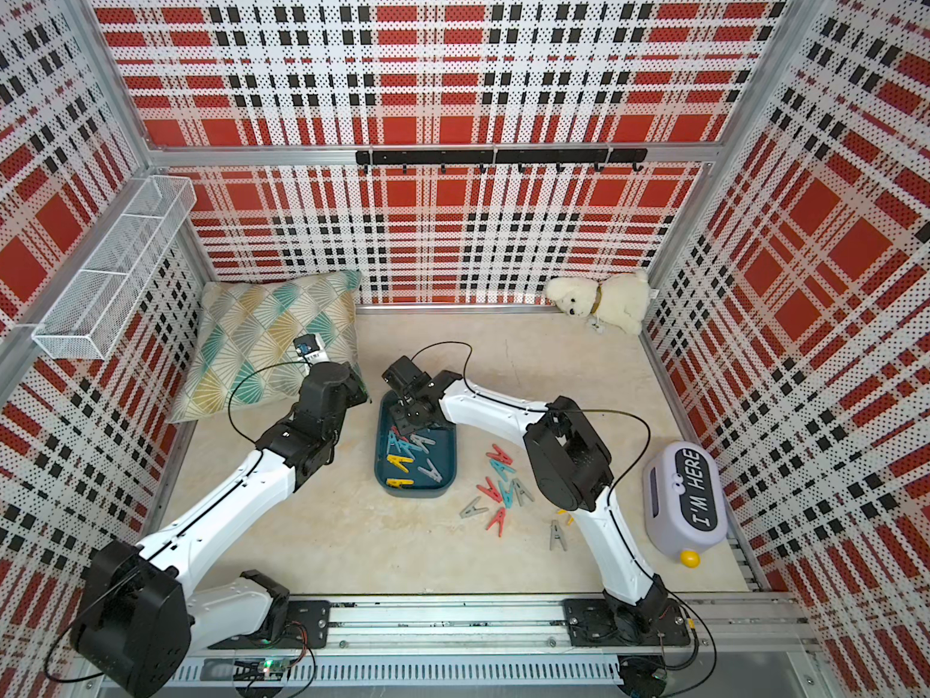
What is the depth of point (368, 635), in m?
0.743
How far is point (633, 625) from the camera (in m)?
0.650
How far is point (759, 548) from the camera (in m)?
0.860
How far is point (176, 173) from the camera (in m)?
0.957
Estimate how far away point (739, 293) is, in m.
0.907
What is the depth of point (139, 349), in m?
0.911
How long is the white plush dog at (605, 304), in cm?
22.8
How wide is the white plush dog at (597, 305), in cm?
14.3
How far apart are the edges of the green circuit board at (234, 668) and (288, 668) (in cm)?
11.0
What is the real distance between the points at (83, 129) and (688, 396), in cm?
137.6
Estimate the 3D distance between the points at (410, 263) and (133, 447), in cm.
77.1
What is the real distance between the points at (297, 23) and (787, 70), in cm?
86.8
